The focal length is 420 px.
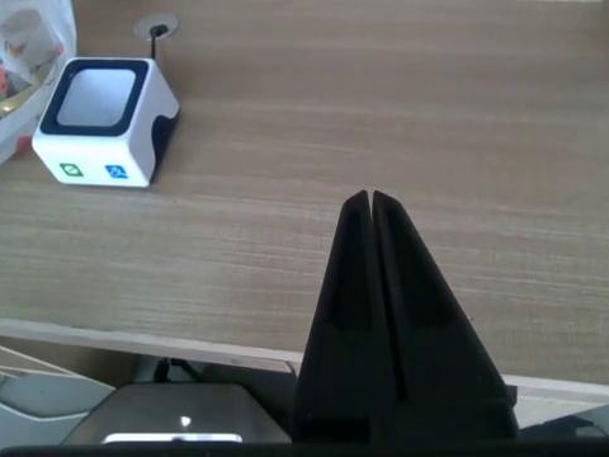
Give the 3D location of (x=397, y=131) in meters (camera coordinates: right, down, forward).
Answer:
(0.097, -0.100, 0.421)

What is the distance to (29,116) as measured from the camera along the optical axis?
1.465 ft

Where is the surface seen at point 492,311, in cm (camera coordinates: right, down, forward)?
(15.0, 6.6, 32.0)

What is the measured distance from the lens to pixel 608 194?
1.198 feet

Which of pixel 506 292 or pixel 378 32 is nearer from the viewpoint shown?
pixel 506 292

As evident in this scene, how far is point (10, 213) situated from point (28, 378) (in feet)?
2.793

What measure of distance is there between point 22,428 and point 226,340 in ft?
3.195

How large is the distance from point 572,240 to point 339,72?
0.302 meters

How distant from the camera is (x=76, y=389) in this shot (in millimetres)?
1031

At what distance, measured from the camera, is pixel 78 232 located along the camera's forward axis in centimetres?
38.8

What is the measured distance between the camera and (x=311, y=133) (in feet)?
1.406

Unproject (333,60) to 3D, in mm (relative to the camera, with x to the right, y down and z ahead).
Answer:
(35, -200, 489)

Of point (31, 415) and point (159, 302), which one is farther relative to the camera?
point (31, 415)

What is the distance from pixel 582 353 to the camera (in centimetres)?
29.8

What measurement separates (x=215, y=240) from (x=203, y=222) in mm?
23

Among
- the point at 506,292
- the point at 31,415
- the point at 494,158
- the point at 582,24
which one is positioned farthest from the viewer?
the point at 31,415

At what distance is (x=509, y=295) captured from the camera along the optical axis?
12.81 inches

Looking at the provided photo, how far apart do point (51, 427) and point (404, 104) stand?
1.067m

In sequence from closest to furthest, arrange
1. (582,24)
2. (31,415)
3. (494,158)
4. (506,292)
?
1. (506,292)
2. (494,158)
3. (582,24)
4. (31,415)

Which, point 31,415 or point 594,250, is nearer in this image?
point 594,250

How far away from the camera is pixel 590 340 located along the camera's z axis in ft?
0.990

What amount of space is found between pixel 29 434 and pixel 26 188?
855 millimetres

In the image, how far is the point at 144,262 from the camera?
366 millimetres
